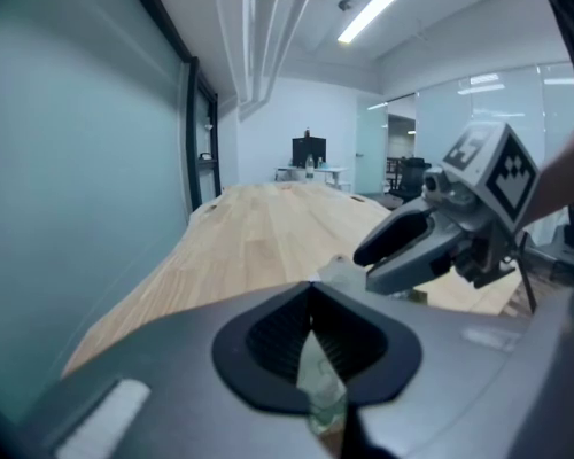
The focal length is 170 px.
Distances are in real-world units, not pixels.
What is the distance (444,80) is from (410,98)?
1154 millimetres

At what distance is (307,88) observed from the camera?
276.0 cm

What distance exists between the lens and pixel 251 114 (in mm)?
2813

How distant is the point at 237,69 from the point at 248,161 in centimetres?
173.6

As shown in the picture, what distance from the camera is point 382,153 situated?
3567 mm

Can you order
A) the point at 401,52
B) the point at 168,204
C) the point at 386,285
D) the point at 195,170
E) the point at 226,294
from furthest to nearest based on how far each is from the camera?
the point at 401,52 → the point at 195,170 → the point at 168,204 → the point at 226,294 → the point at 386,285

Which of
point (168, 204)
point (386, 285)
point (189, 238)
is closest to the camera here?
point (386, 285)

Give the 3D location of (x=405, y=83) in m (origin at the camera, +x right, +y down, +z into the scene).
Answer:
(2.422, -2.970, 2.270)

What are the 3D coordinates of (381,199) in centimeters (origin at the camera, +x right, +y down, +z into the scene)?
(216.9, -65.4, 356.5)

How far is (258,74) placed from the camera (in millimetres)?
1644

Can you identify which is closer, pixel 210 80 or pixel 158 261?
pixel 158 261

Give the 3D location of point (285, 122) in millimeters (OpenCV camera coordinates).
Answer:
(-75, -2073, 2964)

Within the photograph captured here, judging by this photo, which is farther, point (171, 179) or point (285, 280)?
point (171, 179)

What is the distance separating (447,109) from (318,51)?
286.8 centimetres

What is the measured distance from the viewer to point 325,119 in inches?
120.76

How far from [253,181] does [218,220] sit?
9.469 feet

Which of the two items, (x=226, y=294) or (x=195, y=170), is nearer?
(x=226, y=294)

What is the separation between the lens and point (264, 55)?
1.229 metres

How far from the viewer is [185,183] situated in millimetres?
1275

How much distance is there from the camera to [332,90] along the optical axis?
283.3 cm

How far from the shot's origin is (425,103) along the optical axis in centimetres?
210.0

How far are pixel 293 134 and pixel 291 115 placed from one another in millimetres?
398

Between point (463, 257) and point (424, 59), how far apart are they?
13.870 feet
